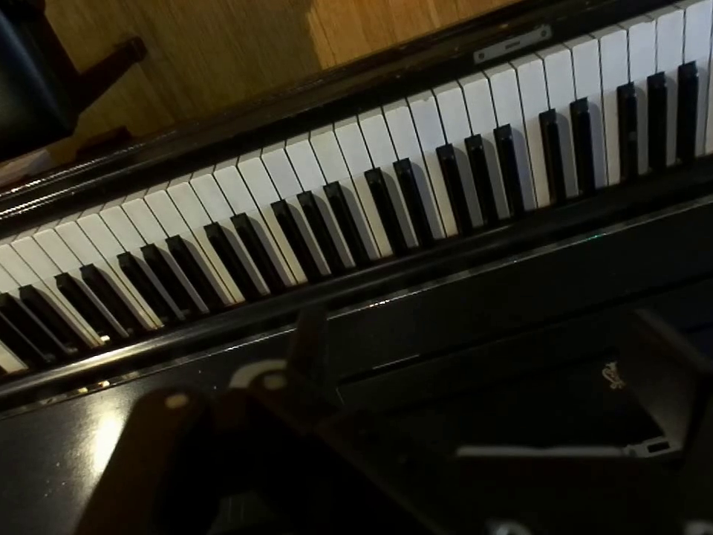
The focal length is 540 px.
Is the spot at pixel (88, 59) at a shallower depth than the spot at pixel (120, 429)?
(A) No
(B) Yes
(A) No
Estimate the distance that separates the spot at pixel (611, 314) and the spot at pixel (636, 273).
(A) 0.073 m
(B) 0.047 m
(C) 0.030 m
(B) 0.047 m
Can you measure the spot at pixel (672, 498) to the spot at pixel (336, 417)?
(A) 0.033 m
(B) 0.128 m
(C) 0.082 m
(D) 0.052 m
(D) 0.052 m
Looking at this photo, what's the depth of the spot at pixel (672, 498)?
(A) 0.044 m
(B) 0.074 m
(B) 0.074 m
which is nearer, the spot at pixel (149, 319) or the spot at pixel (636, 273)
(A) the spot at pixel (636, 273)
(B) the spot at pixel (149, 319)
(A) the spot at pixel (636, 273)
Work out how far the spot at pixel (611, 314) is from the camera's viewpoint.
(A) 0.150 m
(B) 0.478 m
(C) 0.268 m
(B) 0.478 m
